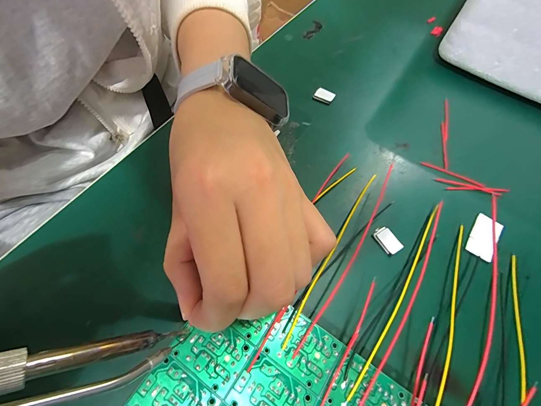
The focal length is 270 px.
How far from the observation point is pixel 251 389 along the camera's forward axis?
125mm

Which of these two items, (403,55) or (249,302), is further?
(403,55)

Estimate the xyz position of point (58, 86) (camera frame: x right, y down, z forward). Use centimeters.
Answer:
(-16.7, -9.2, 20.9)

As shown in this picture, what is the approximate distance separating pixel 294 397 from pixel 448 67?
0.282 metres

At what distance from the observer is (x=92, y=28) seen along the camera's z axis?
7.78 inches

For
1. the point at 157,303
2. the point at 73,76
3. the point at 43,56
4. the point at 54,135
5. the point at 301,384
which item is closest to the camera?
the point at 301,384

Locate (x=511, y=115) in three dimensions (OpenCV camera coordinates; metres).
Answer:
(0.204, -0.075, 0.234)

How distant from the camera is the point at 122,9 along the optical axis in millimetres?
162

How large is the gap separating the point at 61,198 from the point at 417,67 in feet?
1.162

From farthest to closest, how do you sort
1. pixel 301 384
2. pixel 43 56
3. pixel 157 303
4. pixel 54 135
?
pixel 54 135 > pixel 43 56 > pixel 157 303 > pixel 301 384

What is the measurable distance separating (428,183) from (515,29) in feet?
0.411

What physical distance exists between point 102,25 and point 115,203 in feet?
0.454

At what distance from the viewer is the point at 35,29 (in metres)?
0.177

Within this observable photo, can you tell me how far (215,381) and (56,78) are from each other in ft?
0.787

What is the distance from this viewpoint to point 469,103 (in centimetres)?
24.6

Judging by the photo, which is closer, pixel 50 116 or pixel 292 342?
pixel 292 342

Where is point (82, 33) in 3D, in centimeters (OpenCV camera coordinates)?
(-14.0, -12.6, 19.7)

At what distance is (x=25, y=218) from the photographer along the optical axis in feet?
0.798

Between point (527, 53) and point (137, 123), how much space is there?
1.161ft

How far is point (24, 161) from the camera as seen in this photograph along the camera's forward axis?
24.2 centimetres

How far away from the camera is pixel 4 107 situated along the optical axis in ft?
0.630

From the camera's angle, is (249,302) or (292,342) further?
(292,342)

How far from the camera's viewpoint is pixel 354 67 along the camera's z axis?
0.241 metres
